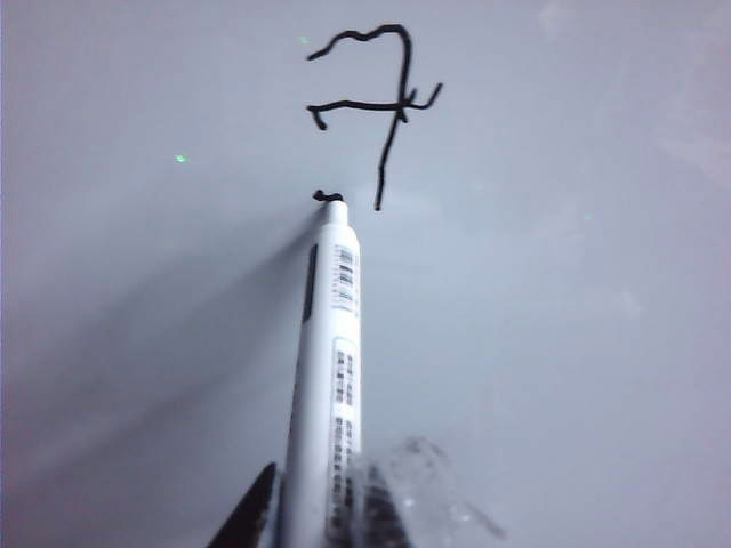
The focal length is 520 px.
- Depth estimate for the spot at pixel 478,249, please. Report lengths in metres. Number only.
= 0.168
- The spot at pixel 715,526: more than 0.41 m from the lens or not?
= No
- please estimate depth for the spot at pixel 17,434
Report lengths in metres. Number only.
= 0.192
- How far from the spot at pixel 715,526 is the spot at pixel 354,417? Report lengths in metres. Number only.
= 0.171
- Estimate how far from the lens the spot at pixel 593,251 is. Report lengths in metres. Number only.
= 0.161
- Tell me the distance from the camera to the spot at pixel 499,254. Report lengths in metres. Number only.
= 0.167
- Figure out whether the spot at pixel 306,215 or the spot at pixel 354,417 is nearer the camera.
= spot at pixel 354,417
